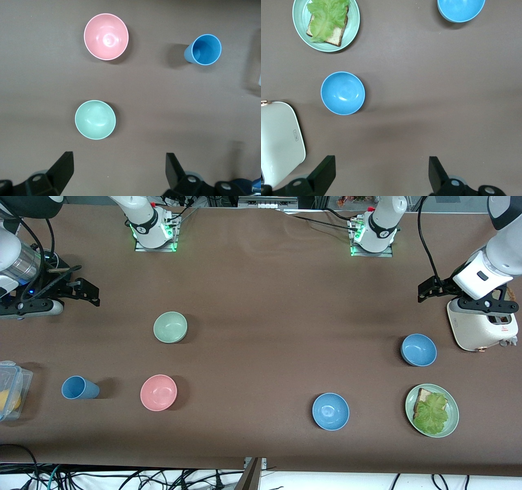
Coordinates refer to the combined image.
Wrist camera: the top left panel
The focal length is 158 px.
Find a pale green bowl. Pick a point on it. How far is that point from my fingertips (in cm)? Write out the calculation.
Where the fingertips would meet: at (121, 156), depth ≈ 16.4 cm
Pale green bowl: at (95, 120), depth ≈ 56.9 cm
Ahead = object depth − fingertip depth = 56.9 − 16.4 = 40.5 cm
Right of the fingertips ≈ -11.9 cm
Down from the fingertips ≈ 1.9 cm
Total distance = √(ahead² + right² + down²) = √(40.5² + (-11.9)² + 1.9²) = 42.3 cm
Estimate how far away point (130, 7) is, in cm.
50.8
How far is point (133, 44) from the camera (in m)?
0.527
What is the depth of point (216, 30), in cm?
51.9
